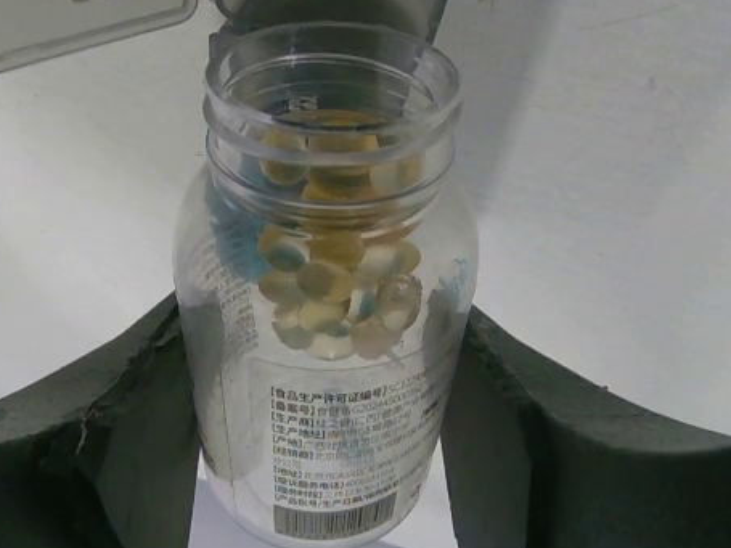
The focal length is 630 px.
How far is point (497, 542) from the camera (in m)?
0.09
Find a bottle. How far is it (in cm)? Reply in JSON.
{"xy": [325, 253], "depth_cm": 8.8}
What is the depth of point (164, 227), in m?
0.23
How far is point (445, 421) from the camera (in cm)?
12.5
